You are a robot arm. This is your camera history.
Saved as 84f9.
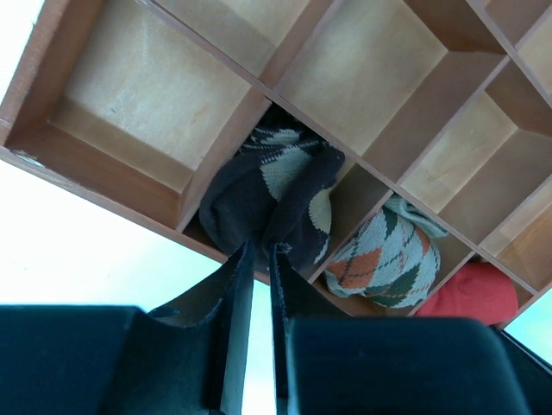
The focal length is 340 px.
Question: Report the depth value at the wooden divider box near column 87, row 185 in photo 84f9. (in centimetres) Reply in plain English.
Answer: In camera coordinates, the wooden divider box near column 87, row 185 in photo 84f9 has a depth of 16.0 centimeters.

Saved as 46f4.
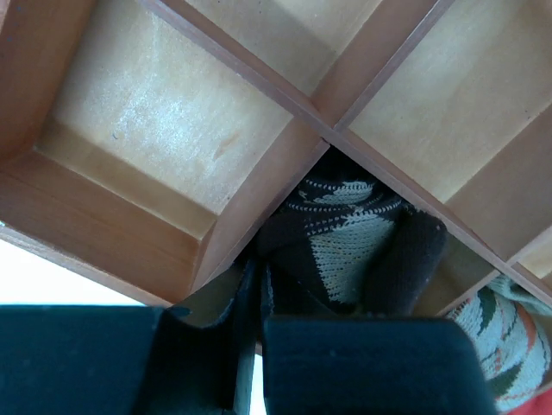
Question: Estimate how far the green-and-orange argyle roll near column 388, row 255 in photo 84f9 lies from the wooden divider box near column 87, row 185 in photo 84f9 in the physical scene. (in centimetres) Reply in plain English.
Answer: The vector from the wooden divider box near column 87, row 185 in photo 84f9 to the green-and-orange argyle roll near column 388, row 255 in photo 84f9 has a length of 16.6 centimeters.

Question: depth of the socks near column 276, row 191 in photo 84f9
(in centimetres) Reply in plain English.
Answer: The socks near column 276, row 191 in photo 84f9 sits 15.8 centimeters from the camera.

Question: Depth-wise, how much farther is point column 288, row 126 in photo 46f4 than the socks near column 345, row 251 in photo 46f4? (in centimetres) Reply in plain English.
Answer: The difference in camera distance, point column 288, row 126 in photo 46f4 minus the socks near column 345, row 251 in photo 46f4, is 3.6 centimeters.

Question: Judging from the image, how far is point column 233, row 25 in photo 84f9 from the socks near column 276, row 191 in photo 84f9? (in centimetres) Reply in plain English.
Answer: Straight-line distance, point column 233, row 25 in photo 84f9 to the socks near column 276, row 191 in photo 84f9: 9.3 centimeters.

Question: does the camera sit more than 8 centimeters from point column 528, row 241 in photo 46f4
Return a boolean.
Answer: True

